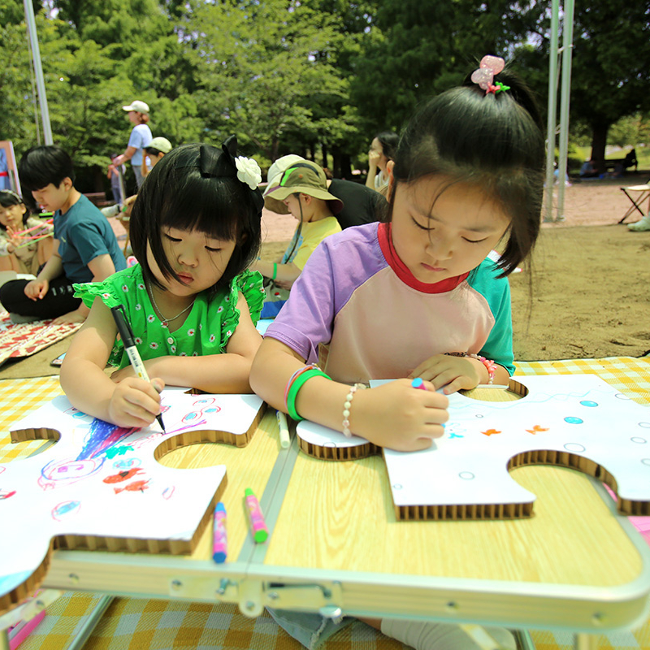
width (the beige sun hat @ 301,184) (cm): 24.4
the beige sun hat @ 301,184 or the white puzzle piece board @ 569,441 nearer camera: white puzzle piece board
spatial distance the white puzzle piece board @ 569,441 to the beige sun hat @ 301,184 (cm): 157.8
